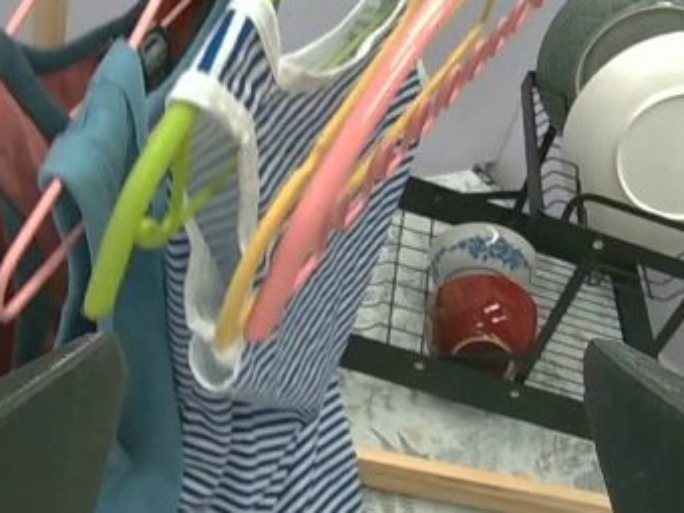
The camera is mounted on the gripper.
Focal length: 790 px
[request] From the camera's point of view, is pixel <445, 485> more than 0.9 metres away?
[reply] No
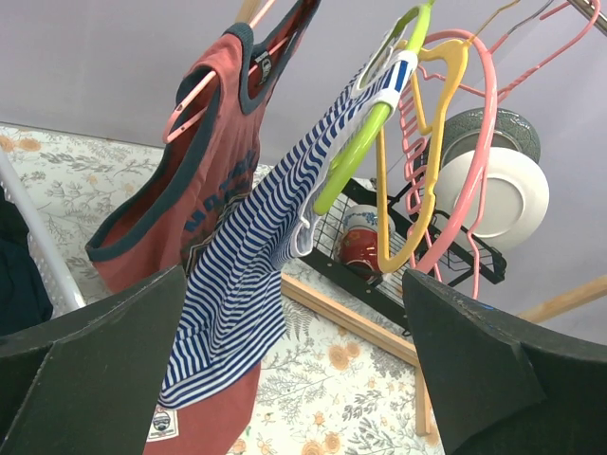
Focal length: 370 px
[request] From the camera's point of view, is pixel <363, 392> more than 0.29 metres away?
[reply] Yes
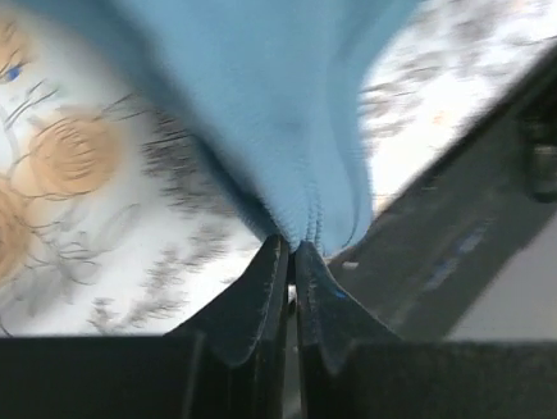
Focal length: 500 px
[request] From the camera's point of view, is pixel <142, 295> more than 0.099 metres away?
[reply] Yes
